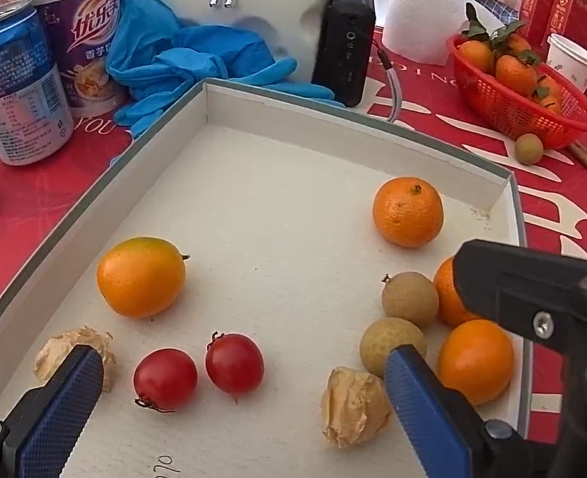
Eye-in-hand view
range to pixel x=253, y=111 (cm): 23.8
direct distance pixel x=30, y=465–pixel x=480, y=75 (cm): 34.8
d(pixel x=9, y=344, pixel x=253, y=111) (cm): 19.4
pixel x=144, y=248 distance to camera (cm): 14.5
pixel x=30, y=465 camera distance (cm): 5.4
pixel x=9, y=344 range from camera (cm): 12.6
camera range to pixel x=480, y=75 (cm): 26.8
